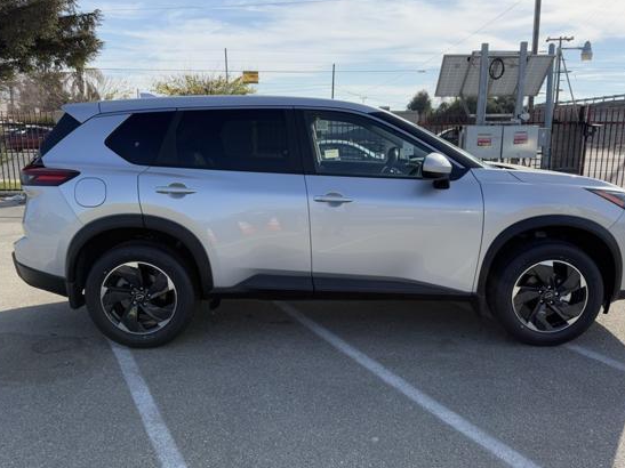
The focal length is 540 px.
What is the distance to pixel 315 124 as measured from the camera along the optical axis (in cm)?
397

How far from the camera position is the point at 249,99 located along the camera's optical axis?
4.06m

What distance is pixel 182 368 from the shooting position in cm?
380

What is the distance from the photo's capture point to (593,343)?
412 centimetres

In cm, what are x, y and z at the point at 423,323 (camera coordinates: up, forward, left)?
(-76, 456, -94)

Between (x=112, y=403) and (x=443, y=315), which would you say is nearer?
(x=112, y=403)

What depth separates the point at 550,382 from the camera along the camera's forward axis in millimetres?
3499

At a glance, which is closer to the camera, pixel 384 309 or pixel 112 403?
pixel 112 403

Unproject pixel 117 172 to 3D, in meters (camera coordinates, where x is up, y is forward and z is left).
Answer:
(0.44, 3.92, 1.39)

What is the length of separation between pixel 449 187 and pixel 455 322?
53.4 inches

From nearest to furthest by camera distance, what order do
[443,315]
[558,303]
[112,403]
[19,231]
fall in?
[112,403] < [558,303] < [443,315] < [19,231]

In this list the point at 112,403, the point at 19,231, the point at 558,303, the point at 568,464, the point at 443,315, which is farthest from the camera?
the point at 19,231

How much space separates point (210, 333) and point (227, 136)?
62.4 inches

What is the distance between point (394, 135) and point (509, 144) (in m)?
6.81

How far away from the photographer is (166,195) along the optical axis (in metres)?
3.86

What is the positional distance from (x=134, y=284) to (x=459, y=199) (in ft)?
7.97

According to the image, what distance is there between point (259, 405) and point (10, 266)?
14.9 feet

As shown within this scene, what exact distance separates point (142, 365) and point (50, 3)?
12.7 meters

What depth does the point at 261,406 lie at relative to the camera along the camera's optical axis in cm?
327

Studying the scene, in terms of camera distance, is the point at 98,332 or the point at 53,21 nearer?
the point at 98,332

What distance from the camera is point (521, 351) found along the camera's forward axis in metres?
3.99

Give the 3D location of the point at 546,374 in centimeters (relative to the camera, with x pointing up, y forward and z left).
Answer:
(-95, 361, -158)

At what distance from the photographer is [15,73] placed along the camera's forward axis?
15117 mm
